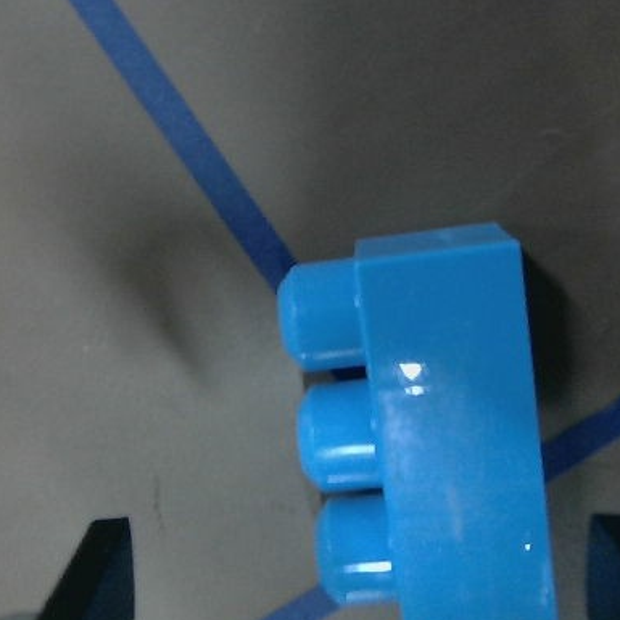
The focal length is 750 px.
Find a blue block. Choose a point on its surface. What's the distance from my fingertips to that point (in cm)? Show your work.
Where the fingertips would meet: at (363, 526), depth ≈ 16.0 cm
Blue block: at (421, 450), depth ≈ 17.6 cm
Forward = object depth - fingertip depth = 17.6 - 16.0 = 1.6 cm
Right of the fingertips ≈ 1.5 cm
Down from the fingertips ≈ -1.2 cm
Distance = √(forward² + right² + down²) = √(1.6² + 1.5² + (-1.2)²) = 2.5 cm
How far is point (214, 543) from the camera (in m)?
0.22
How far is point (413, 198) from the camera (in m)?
0.20
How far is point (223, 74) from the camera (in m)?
0.19
